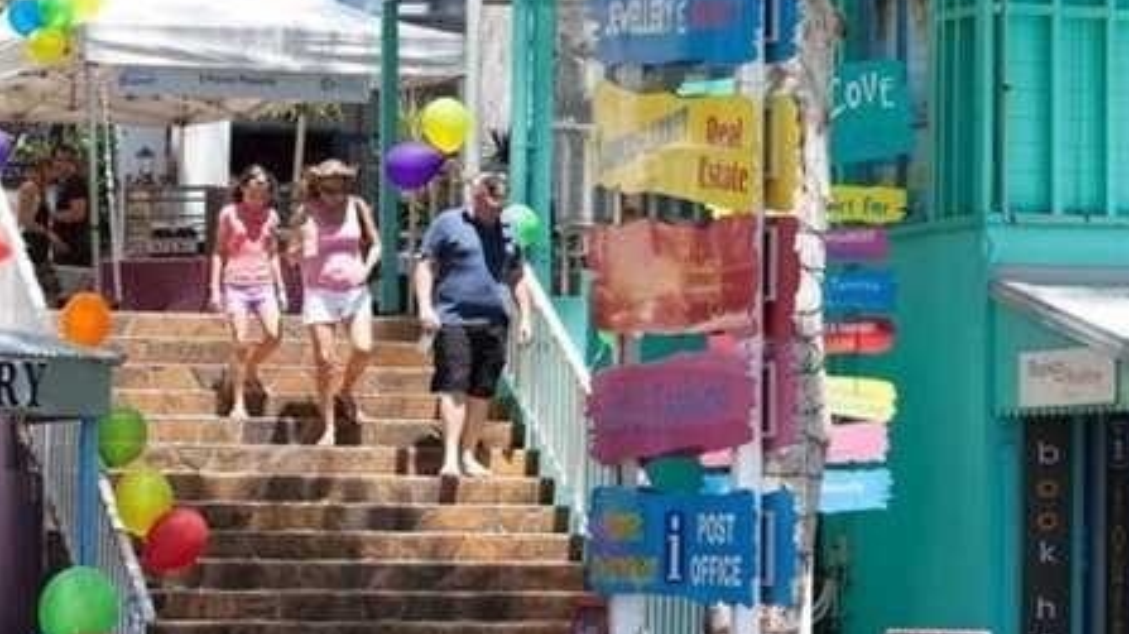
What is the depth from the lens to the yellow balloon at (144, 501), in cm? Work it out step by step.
Edges: (142, 465), (142, 538)
Actual size across the view ≈ 34.8 cm
Apparent size = 538 − 465 = 73 px
Focal length ≈ 4160 px
Distance = focal length × actual size / apparent size = 4160 × 34.8 / 73 = 1983.1 cm
